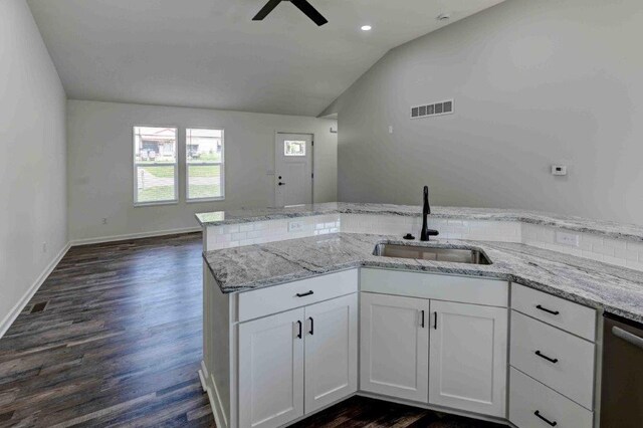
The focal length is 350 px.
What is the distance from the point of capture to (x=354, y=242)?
236cm

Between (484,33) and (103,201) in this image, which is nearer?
(484,33)

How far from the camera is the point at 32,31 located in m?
3.91

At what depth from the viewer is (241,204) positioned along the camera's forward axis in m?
7.88

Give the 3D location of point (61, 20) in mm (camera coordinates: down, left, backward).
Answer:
(-2215, 2974, -4059)

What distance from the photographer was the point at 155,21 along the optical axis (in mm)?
4223

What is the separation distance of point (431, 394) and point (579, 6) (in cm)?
410

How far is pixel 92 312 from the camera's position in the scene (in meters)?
3.31

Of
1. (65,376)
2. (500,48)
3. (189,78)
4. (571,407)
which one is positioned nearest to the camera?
(571,407)

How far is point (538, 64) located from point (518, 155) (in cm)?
102

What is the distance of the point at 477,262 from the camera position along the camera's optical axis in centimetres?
222

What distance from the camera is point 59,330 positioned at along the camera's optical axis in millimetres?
2967

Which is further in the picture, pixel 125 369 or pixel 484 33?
pixel 484 33

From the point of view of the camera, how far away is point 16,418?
193 cm

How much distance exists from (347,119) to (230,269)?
5.90 metres

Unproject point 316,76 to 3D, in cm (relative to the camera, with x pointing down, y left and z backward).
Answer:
(-250, 8, -645)

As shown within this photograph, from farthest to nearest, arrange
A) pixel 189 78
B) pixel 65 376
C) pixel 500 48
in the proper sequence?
pixel 189 78, pixel 500 48, pixel 65 376

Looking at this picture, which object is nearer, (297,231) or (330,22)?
(297,231)

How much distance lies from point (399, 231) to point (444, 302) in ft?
2.61

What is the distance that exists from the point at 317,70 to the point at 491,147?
3238 mm

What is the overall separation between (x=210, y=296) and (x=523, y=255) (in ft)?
5.96

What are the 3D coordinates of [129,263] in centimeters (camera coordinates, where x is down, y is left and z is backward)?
(70, 269, -496)

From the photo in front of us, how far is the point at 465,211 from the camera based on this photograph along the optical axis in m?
2.57
